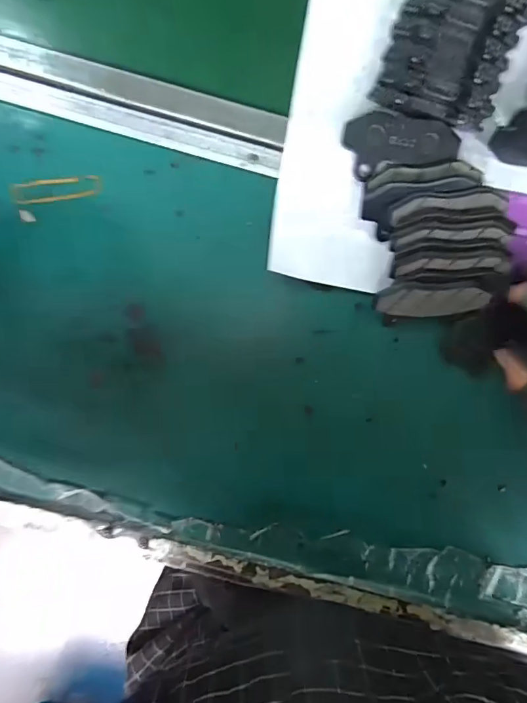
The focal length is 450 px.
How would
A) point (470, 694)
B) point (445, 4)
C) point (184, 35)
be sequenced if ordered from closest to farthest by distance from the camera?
1. point (470, 694)
2. point (445, 4)
3. point (184, 35)

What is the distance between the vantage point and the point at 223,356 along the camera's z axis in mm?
316

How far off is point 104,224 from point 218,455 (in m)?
0.18

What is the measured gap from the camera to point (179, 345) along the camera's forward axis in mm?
313

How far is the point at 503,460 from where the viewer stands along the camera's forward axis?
1.063 ft

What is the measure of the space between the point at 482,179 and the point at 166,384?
9.84 inches

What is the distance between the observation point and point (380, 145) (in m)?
0.29

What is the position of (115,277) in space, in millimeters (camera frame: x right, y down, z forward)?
(-101, -50, 303)

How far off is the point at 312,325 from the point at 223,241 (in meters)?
0.08

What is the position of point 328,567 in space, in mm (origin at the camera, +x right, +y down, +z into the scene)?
(46, 156, 322)

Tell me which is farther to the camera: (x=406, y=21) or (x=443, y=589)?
(x=443, y=589)

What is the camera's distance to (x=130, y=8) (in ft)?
0.99

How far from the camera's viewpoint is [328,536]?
32.3 cm

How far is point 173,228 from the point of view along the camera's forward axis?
304 millimetres

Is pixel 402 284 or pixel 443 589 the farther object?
pixel 443 589

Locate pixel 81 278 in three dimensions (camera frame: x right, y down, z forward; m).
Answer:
(-0.124, -0.049, 0.302)

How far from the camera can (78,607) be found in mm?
1388

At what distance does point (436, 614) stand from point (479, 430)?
13.9 centimetres

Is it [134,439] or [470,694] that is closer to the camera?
[470,694]

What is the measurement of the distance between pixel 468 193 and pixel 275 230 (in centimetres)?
11.9

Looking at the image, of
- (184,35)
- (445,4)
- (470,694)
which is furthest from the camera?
(184,35)

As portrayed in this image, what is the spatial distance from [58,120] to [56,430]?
20.9 centimetres

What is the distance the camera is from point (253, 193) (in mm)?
300
